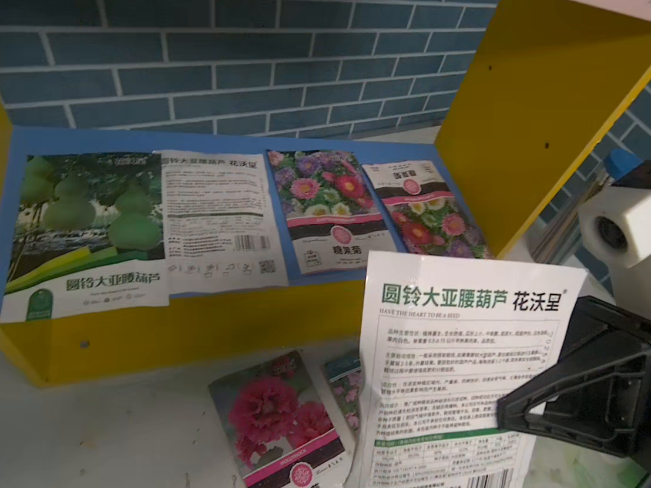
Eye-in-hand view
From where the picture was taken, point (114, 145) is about 44 cm away.
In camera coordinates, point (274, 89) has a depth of 68 cm.
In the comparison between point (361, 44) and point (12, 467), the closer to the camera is point (12, 467).
